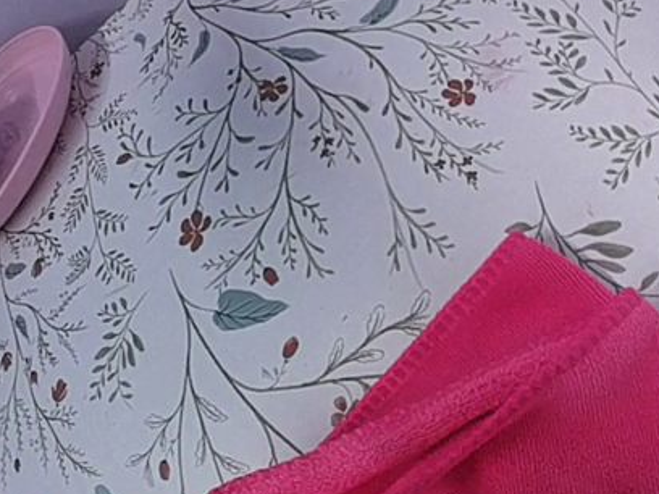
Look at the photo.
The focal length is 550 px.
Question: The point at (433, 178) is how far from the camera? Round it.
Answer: It's roughly 20 cm from the lens.

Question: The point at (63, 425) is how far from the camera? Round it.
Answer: It's roughly 23 cm from the lens.

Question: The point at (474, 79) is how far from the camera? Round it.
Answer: It's roughly 21 cm from the lens.

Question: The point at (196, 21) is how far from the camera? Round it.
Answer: It's roughly 31 cm from the lens.

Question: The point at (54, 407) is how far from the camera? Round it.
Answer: It's roughly 24 cm from the lens.

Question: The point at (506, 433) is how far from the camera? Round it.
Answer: It's roughly 13 cm from the lens.

